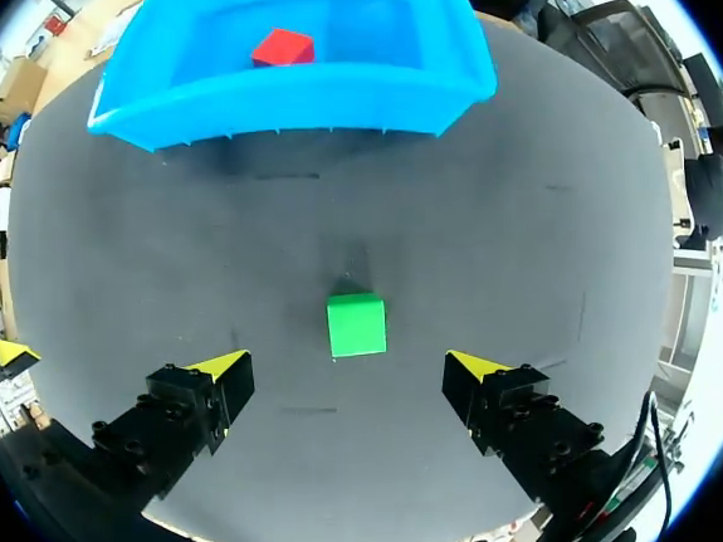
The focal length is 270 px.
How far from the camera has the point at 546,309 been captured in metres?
0.174

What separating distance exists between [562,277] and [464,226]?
10.5cm

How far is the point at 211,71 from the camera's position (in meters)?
0.136

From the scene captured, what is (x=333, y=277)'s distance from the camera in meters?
0.159

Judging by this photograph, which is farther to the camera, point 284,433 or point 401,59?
point 284,433

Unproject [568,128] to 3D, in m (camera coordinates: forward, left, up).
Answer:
(0.163, -0.193, 0.129)

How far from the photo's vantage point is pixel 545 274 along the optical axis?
171 millimetres

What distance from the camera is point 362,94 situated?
107 millimetres

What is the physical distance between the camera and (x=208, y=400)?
0.197 feet

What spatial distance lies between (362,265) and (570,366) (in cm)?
22.2

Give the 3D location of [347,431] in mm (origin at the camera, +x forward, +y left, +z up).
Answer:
(170, 10, -119)

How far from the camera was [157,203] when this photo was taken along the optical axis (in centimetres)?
14.4

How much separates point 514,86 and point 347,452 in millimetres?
328

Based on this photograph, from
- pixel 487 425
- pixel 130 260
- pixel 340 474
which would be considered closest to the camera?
pixel 487 425

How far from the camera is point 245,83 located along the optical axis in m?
0.081

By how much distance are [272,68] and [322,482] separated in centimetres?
28.1

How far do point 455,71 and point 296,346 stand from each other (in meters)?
0.187

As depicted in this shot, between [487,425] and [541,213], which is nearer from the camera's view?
[487,425]

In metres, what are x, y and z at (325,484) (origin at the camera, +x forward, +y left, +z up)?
(0.176, 0.031, -0.188)

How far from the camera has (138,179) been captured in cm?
14.0

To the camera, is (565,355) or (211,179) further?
(565,355)

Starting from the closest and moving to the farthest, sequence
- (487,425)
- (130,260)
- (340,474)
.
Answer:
(487,425) → (130,260) → (340,474)

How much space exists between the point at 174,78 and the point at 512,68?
0.289 metres
